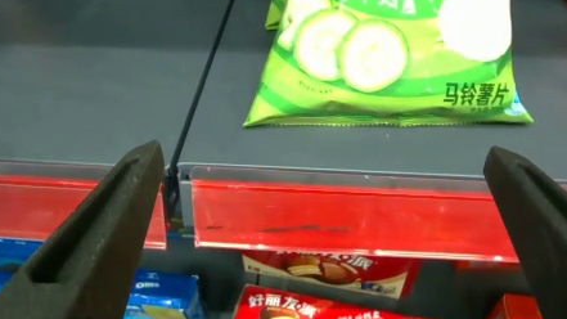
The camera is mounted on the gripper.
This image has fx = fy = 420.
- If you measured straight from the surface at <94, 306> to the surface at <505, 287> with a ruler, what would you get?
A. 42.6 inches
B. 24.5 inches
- B. 24.5 inches
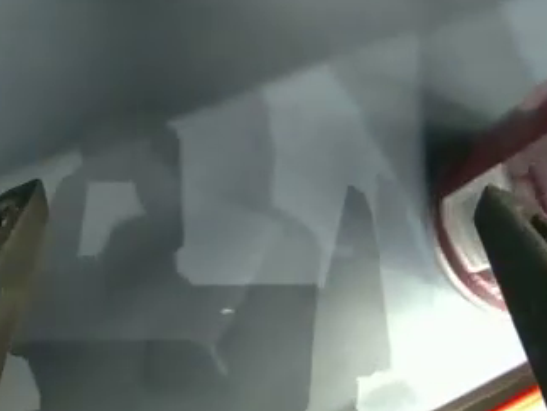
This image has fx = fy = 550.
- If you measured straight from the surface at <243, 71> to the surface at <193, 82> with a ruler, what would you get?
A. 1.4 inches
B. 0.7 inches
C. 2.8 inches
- B. 0.7 inches
